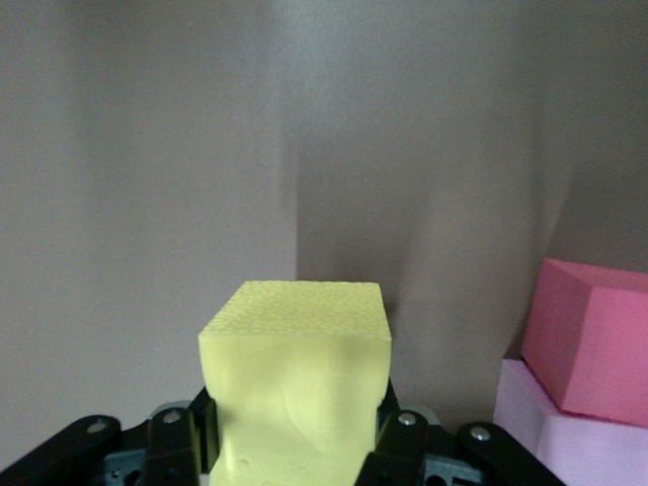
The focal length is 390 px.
Measured in 3D, the distance from the surface at (254, 60) to the yellow block at (304, 366) is 17.0cm.
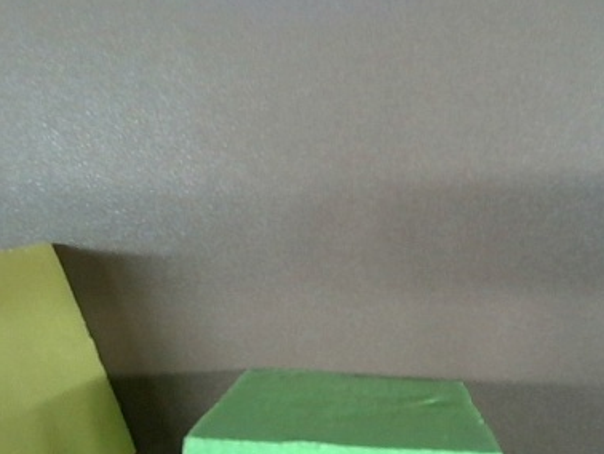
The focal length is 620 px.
Measured in 3D, the distance from the surface at (472, 77) to the surface at (296, 115) is 4.7cm.
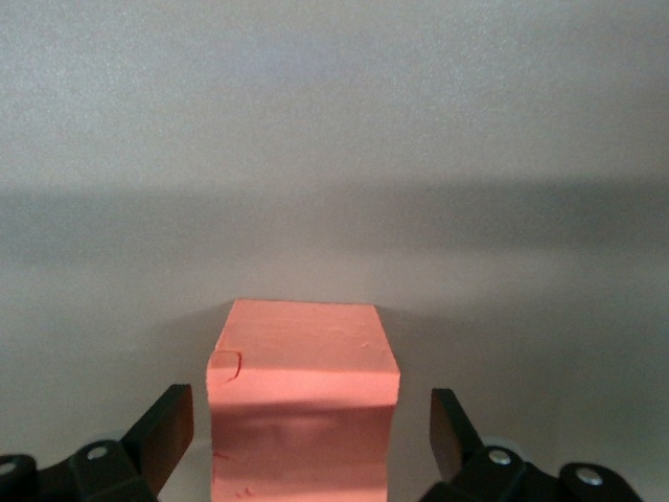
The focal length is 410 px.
Measured in 3D, the distance from the surface at (475, 54) to the orange block at (303, 392) is 14.1cm.
